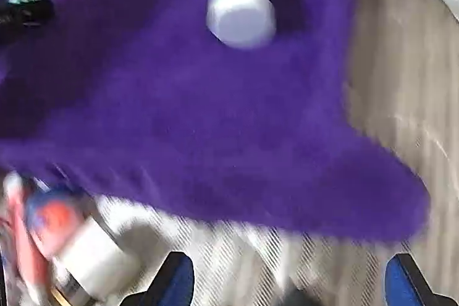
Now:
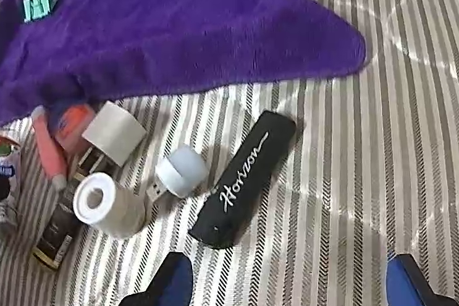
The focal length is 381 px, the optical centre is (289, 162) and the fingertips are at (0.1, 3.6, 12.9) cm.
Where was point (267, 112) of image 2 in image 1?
[293, 288]
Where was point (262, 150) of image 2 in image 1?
out of view
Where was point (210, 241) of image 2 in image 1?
out of view
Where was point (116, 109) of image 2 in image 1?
[103, 237]
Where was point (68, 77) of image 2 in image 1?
[49, 168]
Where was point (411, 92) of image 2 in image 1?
out of view
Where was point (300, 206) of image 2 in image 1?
out of view
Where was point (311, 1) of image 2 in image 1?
[369, 136]
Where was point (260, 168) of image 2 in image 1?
out of view
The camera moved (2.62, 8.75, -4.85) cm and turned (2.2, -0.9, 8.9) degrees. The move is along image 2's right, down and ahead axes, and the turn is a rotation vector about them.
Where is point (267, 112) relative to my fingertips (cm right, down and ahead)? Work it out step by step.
Match in image 1: (293, 288)
Lens distortion: small
Without the rotation = (293, 288) rotated by (-2.2, 0.9, -8.9) degrees = (320, 302)
Shift in y = 302 − 112 = 190 px
Pixels from centre = 302 − 162 = 140 px
Depth = (focal length × move down − pixels from centre × move ahead) / shift = (381 × 8.75 − 140 × (-4.85)) / 190 = (3333.75 − (-679)) / 190 = 4012.75 / 190 = 21.1 cm
Right of the camera = (x − centre x) × depth / focal length = (267 − 289) × 21.1 / 381 = -1.2 cm
Down from the camera = (y − centre y) × depth / focal length = (112 − 162) × 21.1 / 381 = -2.8 cm
Offset = (right, down, depth) − fingertips = (-1.2, -2.8, 21.1) − (0.1, 3.6, 12.9) = (-1.3, -6.4, 8.2) cm
Is that point where the fingertips would close? no
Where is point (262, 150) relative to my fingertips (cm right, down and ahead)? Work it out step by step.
Match in image 1: out of view, so can't triangulate
Estimated depth ≈ 19.7 cm
Right of the camera = (x − centre x) × depth / focal length = (262 − 289) × 19.7 / 381 = -1.4 cm
Down from the camera = (y − centre y) × depth / focal length = (150 − 162) × 19.7 / 381 = -0.6 cm
Offset = (right, down, depth) − fingertips = (-1.4, -0.6, 19.7) − (0.1, 3.6, 12.9) = (-1.5, -4.2, 6.8) cm
Is that point where the fingertips would close? no
